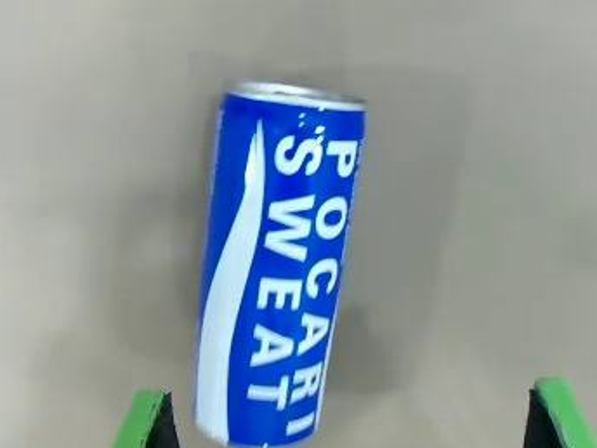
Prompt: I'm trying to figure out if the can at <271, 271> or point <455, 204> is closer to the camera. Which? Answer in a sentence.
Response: The nearer to the camera, of the can at <271, 271> and point <455, 204>, is the can at <271, 271>.

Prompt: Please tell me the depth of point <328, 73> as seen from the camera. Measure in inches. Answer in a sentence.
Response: Point <328, 73> lies at roughly 9.3 inches from the camera.

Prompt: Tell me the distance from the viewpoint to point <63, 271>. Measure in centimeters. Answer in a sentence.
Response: The distance between the lens and point <63, 271> is 27.4 centimeters.

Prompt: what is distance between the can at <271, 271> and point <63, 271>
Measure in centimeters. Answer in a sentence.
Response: Taking depth into account, the can at <271, 271> and point <63, 271> are 11.8 centimeters apart.

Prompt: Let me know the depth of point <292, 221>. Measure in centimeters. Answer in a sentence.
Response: The depth of point <292, 221> is 20.4 centimeters.

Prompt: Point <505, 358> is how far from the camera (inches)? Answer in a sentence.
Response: The distance from the camera to point <505, 358> is 10.2 inches.

